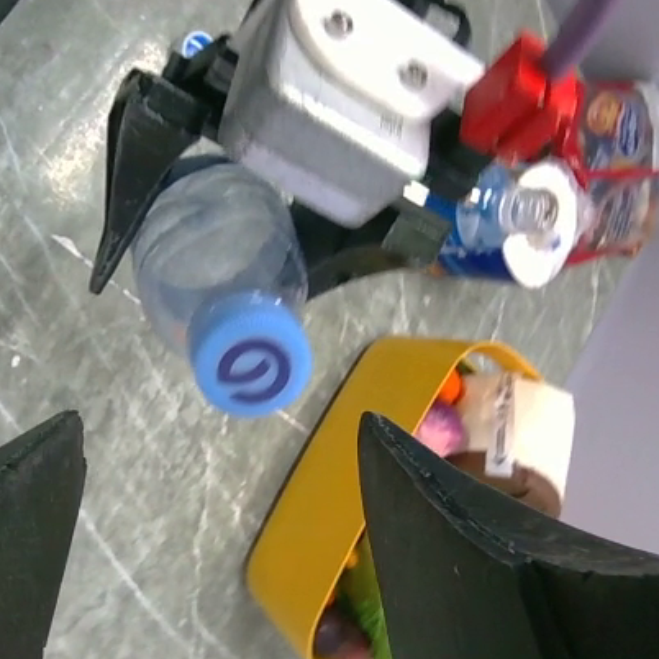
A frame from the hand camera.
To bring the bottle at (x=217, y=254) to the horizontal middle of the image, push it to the right.
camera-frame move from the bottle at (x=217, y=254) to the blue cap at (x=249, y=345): 1.0 centimetres right, 2.9 centimetres down and 4.5 centimetres back
